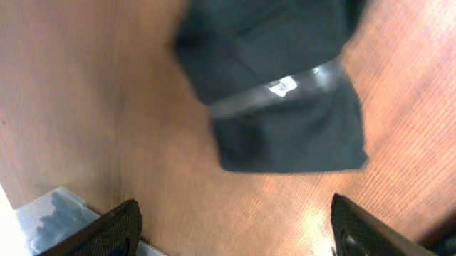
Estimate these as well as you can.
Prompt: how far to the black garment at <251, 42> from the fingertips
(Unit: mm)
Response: Roughly 131mm.

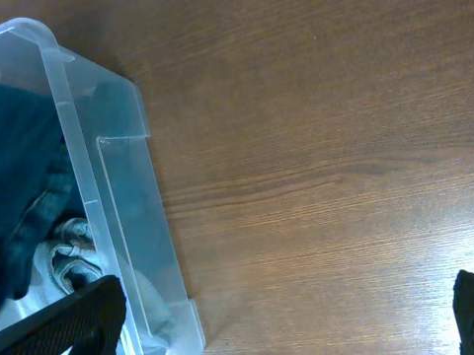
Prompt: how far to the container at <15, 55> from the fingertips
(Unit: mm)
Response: Roughly 325mm.

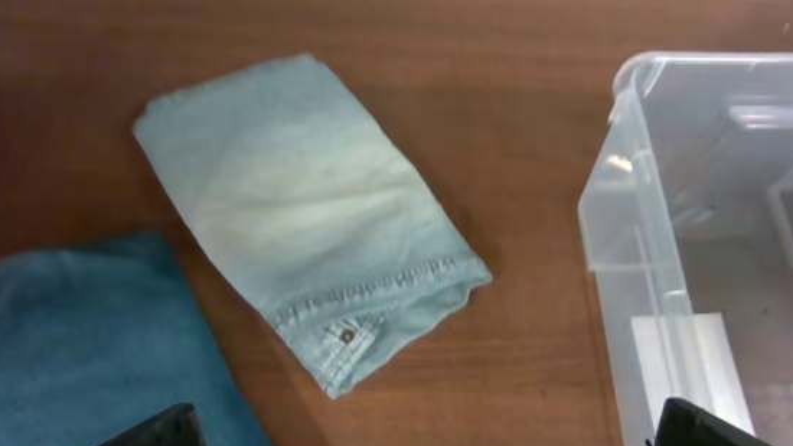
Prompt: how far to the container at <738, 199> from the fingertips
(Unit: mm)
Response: Roughly 405mm.

